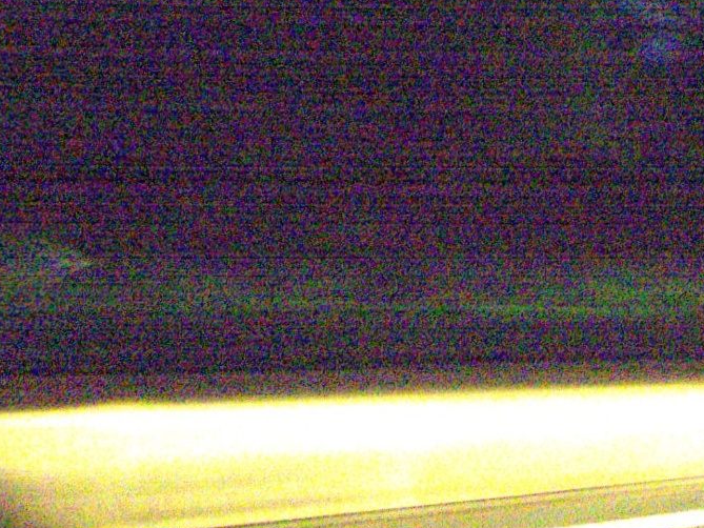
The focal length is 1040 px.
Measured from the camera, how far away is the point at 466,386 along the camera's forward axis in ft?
22.7

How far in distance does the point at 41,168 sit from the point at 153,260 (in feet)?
11.8

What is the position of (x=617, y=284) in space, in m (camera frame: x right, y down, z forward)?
(8.77, 0.65, 33.35)

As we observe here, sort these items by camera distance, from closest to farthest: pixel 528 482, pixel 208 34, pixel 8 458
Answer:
pixel 8 458
pixel 528 482
pixel 208 34

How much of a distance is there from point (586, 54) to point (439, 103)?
4884mm

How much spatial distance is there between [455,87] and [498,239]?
16.3ft

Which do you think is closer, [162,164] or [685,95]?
[162,164]

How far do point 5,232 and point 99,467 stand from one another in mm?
23338

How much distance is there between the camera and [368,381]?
6.72 meters

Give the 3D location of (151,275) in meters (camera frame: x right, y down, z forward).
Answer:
(-5.07, 0.27, 28.16)

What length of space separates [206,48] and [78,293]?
9738 millimetres

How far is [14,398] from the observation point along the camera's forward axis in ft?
19.6

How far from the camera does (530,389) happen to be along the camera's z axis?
7137mm

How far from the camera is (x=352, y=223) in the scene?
3121cm

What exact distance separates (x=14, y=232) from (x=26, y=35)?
18.4 ft

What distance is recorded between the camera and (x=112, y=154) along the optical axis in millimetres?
28986

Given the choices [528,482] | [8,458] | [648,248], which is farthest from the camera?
[648,248]

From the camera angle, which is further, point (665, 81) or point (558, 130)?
point (665, 81)

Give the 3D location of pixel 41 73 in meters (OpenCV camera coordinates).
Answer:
(-8.41, -5.08, 30.57)

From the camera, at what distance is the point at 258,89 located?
3162cm

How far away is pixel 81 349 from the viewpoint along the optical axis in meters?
6.70

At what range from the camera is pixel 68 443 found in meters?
6.03

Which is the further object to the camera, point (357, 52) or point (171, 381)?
point (357, 52)
